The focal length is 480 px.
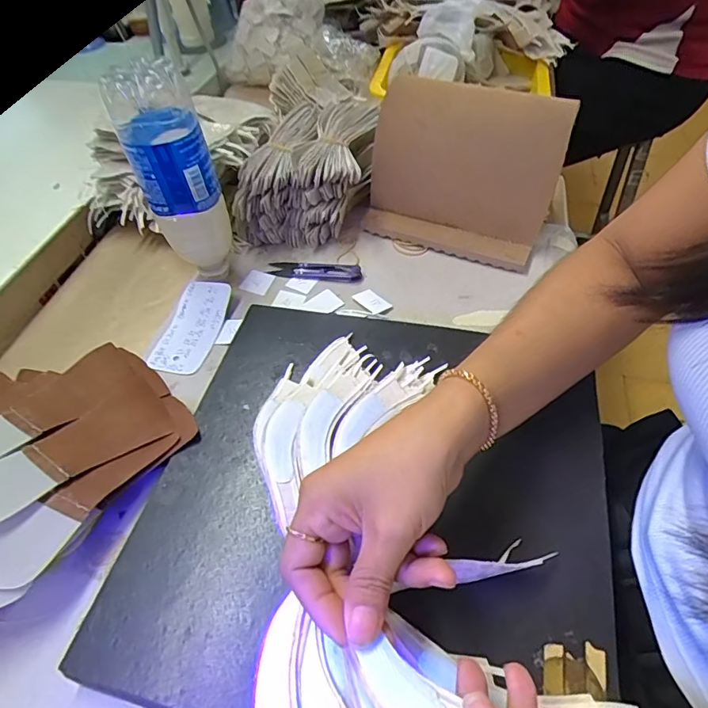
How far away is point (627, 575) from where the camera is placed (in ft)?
1.053

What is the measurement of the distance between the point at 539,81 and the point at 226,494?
72.6 centimetres

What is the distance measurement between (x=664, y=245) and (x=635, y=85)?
36.44 inches

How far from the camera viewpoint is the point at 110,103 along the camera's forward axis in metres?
0.364

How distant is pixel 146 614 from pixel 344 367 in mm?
213

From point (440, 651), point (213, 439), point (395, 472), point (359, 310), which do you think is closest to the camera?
point (395, 472)

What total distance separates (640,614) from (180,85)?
50.4 cm

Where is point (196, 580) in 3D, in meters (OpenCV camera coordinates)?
(-0.099, 0.143, 0.301)

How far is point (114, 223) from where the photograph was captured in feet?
1.803

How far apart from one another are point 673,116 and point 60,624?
4.297ft

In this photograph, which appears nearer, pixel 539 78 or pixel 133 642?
pixel 133 642

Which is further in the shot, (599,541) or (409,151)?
(409,151)

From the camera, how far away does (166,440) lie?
0.361 m

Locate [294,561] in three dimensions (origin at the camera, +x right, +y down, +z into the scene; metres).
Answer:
(-0.029, 0.102, 0.235)

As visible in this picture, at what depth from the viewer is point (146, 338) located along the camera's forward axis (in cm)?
46.8

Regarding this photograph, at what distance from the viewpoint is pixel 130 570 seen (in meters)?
0.307

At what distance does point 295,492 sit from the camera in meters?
0.297

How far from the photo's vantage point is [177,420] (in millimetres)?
375

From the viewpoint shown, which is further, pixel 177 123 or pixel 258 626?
pixel 177 123

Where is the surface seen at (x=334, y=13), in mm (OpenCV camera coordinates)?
(-34, -600, 844)

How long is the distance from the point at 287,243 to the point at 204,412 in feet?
0.759

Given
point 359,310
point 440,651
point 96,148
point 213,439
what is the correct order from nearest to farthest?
point 440,651
point 213,439
point 359,310
point 96,148

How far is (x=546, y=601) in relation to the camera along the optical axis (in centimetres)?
28.5
